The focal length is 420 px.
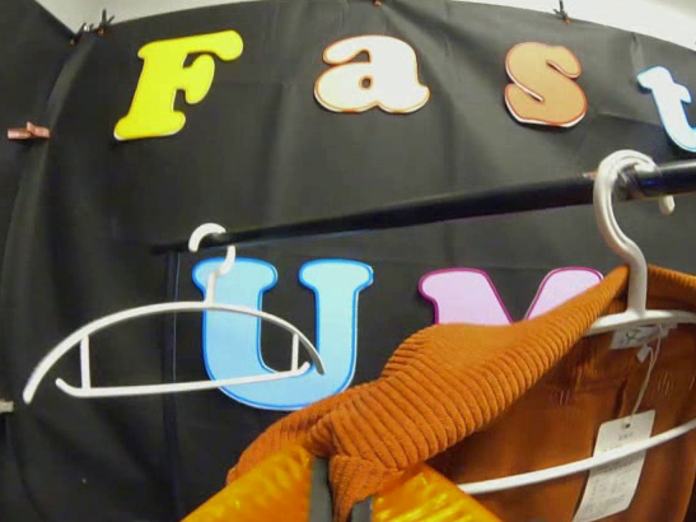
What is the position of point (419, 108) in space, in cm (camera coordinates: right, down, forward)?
(14.5, -34.5, 75.5)

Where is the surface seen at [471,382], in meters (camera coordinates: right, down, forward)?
(0.041, 0.046, 0.126)

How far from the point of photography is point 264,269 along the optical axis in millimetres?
700

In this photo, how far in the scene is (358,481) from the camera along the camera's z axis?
9.8cm

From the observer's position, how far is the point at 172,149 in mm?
764

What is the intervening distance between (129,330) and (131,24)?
3.107ft

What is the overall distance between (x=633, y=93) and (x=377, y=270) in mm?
800

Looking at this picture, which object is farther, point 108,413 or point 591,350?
point 108,413

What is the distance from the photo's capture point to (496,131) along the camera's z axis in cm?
73.7

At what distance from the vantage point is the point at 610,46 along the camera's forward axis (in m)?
0.76

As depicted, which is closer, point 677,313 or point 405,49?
point 677,313

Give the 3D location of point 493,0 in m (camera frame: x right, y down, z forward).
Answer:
(0.408, -0.809, 0.852)

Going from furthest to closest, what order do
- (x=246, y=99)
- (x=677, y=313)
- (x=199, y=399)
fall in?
1. (x=246, y=99)
2. (x=199, y=399)
3. (x=677, y=313)

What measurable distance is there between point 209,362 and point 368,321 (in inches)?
11.55

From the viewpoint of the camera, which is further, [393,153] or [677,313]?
[393,153]

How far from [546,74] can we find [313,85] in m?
0.53

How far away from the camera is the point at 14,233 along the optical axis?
703mm

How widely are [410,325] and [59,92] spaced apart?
108.9cm

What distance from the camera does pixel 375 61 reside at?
779 mm

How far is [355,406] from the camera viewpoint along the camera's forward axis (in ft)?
0.41

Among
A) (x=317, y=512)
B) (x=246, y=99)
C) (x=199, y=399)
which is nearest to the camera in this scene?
(x=317, y=512)

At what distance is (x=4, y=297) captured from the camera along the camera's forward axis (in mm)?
673

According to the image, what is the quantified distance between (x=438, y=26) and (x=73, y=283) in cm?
105.8
